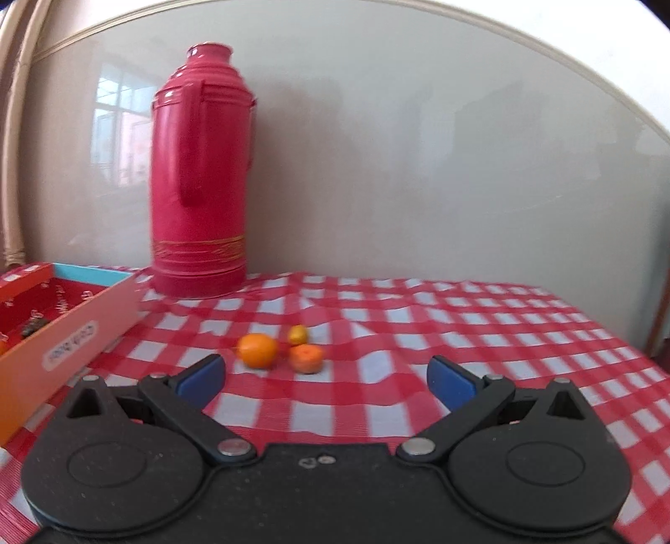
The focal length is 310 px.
Between the checked tablecloth at (481, 327) and point (568, 459), the one more in the foreground is point (568, 459).
Measured from the camera, the tall red thermos at (199, 176) is 14 in away.
The direct distance between the box at (63, 334) and the smaller orange fruit at (307, 357) works out to 9 in.
